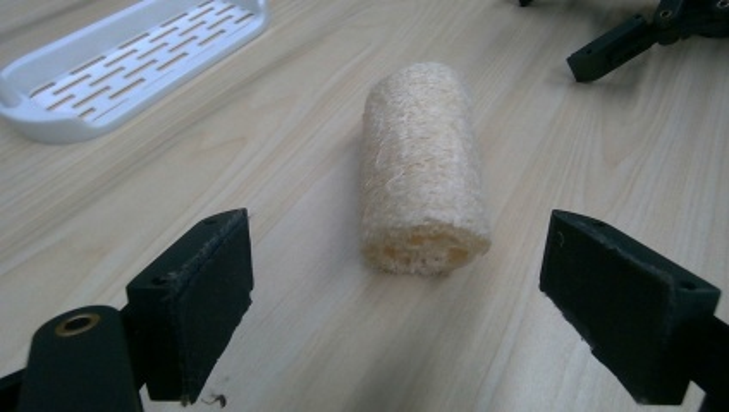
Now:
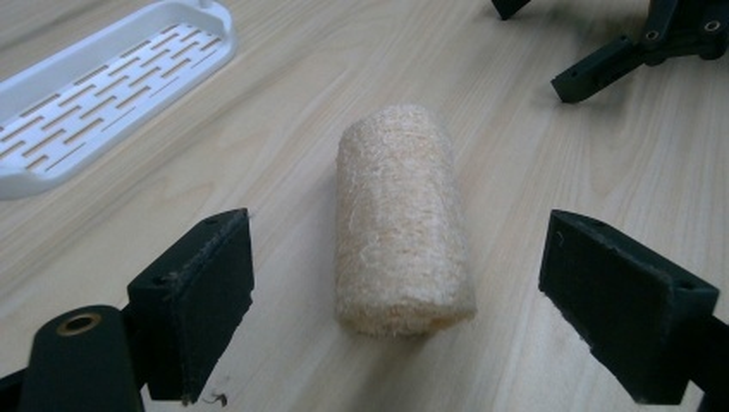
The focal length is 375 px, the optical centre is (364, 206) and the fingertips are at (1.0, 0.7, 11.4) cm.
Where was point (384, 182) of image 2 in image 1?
[409, 125]
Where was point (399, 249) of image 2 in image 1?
[423, 180]
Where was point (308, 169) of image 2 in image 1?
[334, 129]
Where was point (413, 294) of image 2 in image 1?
[435, 215]
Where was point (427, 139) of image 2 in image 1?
[449, 92]
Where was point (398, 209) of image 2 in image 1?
[422, 147]
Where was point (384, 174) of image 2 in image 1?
[409, 118]
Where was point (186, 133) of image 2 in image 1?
[220, 94]
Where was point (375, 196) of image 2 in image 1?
[401, 137]
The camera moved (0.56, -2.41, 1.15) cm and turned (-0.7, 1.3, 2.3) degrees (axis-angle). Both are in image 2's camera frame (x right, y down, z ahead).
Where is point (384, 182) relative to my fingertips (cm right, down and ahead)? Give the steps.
Same point in image 1: (409, 125)
Lens distortion: small
With the camera's turn undone = (409, 125) rotated by (0.7, -1.3, -2.3) degrees = (397, 119)
Disparity in y = 119 − 182 = -63 px
Pixels from centre = 119 − 206 = -87 px
Depth = (focal length × move down − pixels from centre × move ahead) ÷ disparity = (375 × (-2.41) − (-87) × 1.15) ÷ (-63) = (-903.75 − (-100.05)) ÷ (-63) = -803.7 ÷ (-63) = 12.8 cm
Right of the camera = (x − centre x) × depth ÷ focal length = (384 − 364) × 12.8 ÷ 375 = 0.7 cm
Down from the camera = (y − centre y) × depth ÷ focal length = (182 − 206) × 12.8 ÷ 375 = -0.8 cm
From the fingertips = (right, down, depth) − fingertips = (0.7, -0.8, 12.8) − (1.0, 0.7, 11.4) = (-0.3, -1.5, 1.4) cm
Between the fingers? no
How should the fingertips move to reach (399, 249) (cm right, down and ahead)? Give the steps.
Same point in image 1: (423, 180)
Lens distortion: small
With the camera's turn undone = (423, 180) rotated by (0.7, -1.3, -2.3) degrees = (413, 173)
Disparity in y = 173 − 249 = -76 px
Pixels from centre = 173 − 206 = -33 px
Depth = (focal length × move down − pixels from centre × move ahead) ÷ disparity = (375 × (-2.41) − (-33) × 1.15) ÷ (-76) = (-903.75 − (-37.95)) ÷ (-76) = -865.8 ÷ (-76) = 11.4 cm
Right of the camera = (x − centre x) × depth ÷ focal length = (399 − 364) × 11.4 ÷ 375 = 1.1 cm
Down from the camera = (y − centre y) × depth ÷ focal length = (249 − 206) × 11.4 ÷ 375 = 1.3 cm
From the fingertips = (right, down, depth) − fingertips = (1.1, 1.3, 11.4) − (1.0, 0.7, 11.4) = (0.1, 0.6, 0.0) cm
Between the fingers? yes
